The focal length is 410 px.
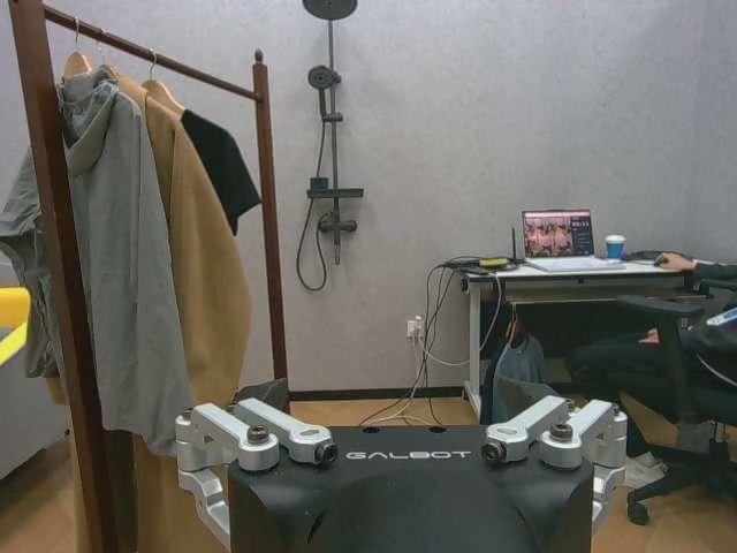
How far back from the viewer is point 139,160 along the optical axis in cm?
62.9

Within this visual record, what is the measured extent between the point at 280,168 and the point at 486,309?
114.5cm

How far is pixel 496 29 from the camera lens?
1.81m

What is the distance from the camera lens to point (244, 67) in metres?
1.82

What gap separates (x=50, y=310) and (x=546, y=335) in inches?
67.44

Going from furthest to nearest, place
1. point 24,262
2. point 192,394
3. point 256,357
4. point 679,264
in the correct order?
point 256,357
point 679,264
point 24,262
point 192,394

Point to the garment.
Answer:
[220,161]

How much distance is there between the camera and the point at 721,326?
48.04 inches

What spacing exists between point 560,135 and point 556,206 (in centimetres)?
33.2

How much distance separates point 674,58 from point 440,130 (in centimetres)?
113.3

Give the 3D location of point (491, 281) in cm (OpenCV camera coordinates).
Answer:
(52.0, 1.4, 156.8)

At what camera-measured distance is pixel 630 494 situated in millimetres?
1265

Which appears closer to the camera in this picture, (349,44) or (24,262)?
(24,262)

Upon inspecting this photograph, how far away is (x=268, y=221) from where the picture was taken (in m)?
1.32

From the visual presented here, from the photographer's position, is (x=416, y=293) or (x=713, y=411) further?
(x=416, y=293)

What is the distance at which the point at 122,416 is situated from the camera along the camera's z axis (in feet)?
2.36

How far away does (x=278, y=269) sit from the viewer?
1.39 m

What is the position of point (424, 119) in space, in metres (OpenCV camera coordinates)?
(0.310, -0.736, 1.864)
